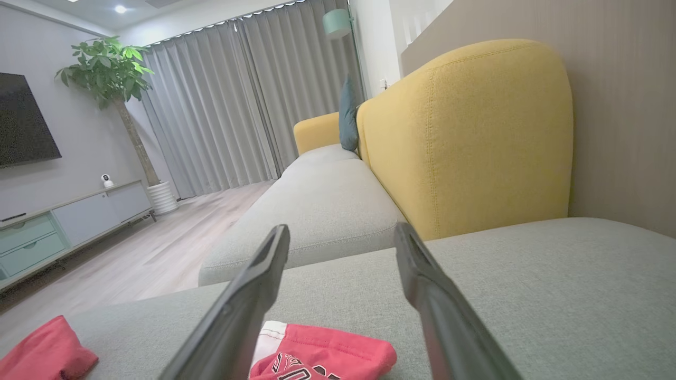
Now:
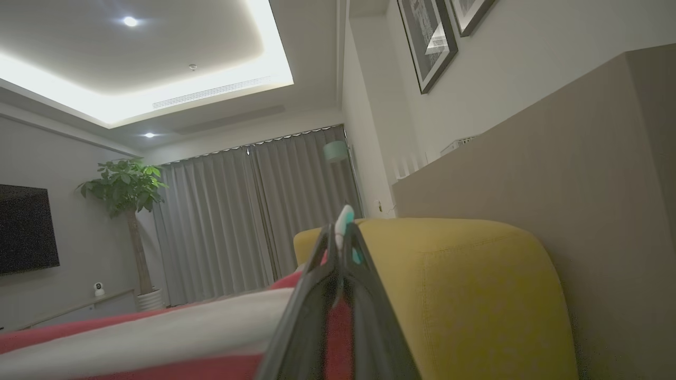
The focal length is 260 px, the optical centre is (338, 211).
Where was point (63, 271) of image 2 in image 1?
[67, 163]
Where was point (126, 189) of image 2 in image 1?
[109, 75]
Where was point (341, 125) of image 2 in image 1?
out of view
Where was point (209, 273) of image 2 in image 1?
[212, 167]
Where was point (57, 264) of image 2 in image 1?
[59, 155]
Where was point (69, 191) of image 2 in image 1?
[49, 78]
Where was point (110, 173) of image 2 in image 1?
[87, 57]
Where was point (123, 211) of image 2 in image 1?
[112, 101]
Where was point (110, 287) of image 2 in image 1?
[117, 179]
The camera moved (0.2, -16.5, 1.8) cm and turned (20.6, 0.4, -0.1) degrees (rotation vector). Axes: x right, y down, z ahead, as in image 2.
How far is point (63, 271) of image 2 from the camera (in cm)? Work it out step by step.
Same point in image 1: (67, 163)
Lens distortion: too large to triangulate
Depth ≈ 230.0 cm
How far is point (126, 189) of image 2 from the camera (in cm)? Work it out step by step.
Same point in image 1: (109, 75)
Lens distortion: too large to triangulate
Depth ≈ 286.5 cm
